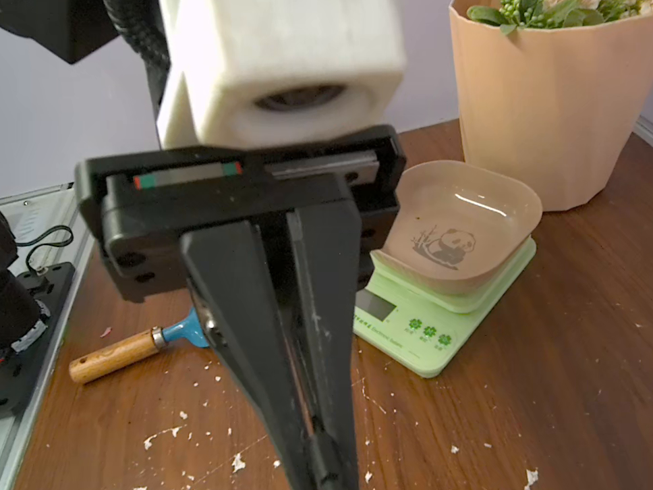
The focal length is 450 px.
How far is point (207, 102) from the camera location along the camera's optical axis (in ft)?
0.265

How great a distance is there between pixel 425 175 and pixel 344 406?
0.375m

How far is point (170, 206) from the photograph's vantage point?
0.133 meters

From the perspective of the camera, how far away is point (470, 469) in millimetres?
307

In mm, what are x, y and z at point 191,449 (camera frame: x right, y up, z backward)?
(-110, -158, -361)

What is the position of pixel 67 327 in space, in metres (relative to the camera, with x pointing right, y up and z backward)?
(-0.283, -0.086, -0.500)

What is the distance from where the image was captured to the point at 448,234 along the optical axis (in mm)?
441

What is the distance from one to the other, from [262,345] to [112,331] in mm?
415

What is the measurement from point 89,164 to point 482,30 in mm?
363

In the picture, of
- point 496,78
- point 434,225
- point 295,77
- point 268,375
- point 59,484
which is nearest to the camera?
point 295,77

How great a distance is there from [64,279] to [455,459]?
0.481m

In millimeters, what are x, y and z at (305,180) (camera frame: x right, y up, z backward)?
(-6, 18, -146)

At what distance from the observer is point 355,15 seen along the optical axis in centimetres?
7.7

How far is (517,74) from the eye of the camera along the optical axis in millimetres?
399

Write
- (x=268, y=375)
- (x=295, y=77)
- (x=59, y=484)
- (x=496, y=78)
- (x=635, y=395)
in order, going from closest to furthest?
(x=295, y=77) < (x=268, y=375) < (x=635, y=395) < (x=59, y=484) < (x=496, y=78)

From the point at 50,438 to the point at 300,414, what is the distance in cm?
37.4

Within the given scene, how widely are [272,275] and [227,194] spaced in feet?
0.092

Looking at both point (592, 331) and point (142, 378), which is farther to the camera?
point (142, 378)

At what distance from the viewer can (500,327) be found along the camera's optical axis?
39.3cm

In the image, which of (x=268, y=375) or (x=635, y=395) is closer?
(x=268, y=375)

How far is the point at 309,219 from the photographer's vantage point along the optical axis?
141 millimetres

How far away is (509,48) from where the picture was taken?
0.390 metres

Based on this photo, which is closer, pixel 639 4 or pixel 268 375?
pixel 268 375
